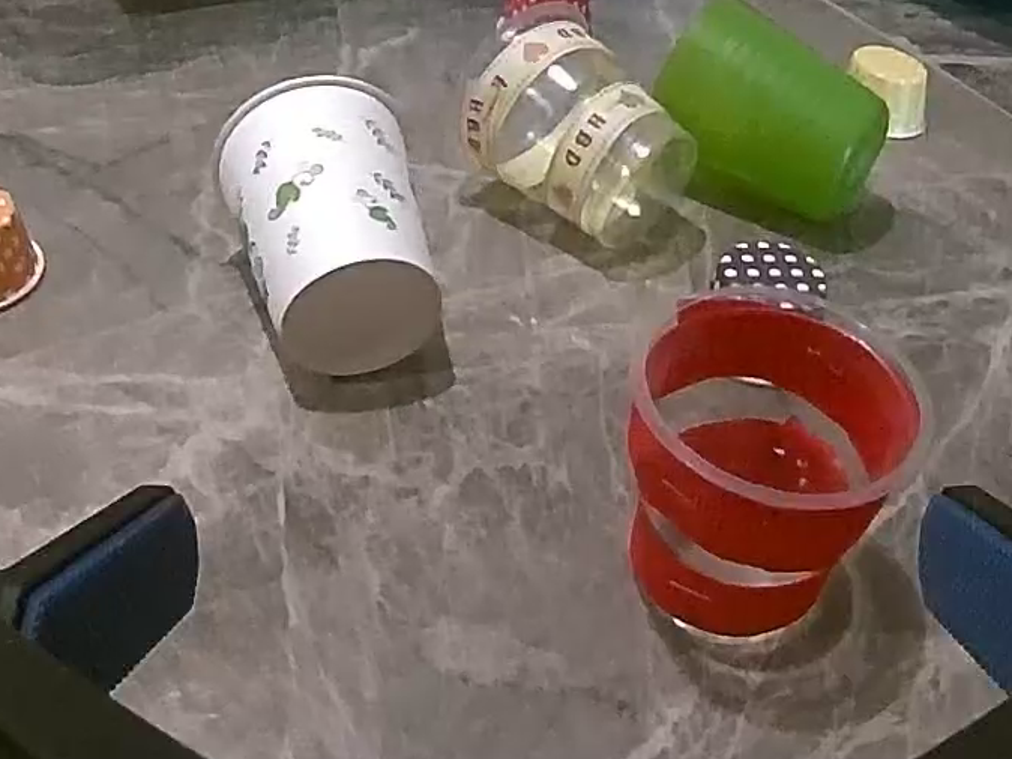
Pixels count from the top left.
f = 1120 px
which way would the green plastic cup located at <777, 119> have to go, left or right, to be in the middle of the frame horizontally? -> left
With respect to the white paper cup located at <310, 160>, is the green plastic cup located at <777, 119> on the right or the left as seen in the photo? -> right
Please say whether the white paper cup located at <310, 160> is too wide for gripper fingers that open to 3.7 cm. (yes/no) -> yes
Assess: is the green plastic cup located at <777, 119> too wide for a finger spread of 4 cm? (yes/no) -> yes
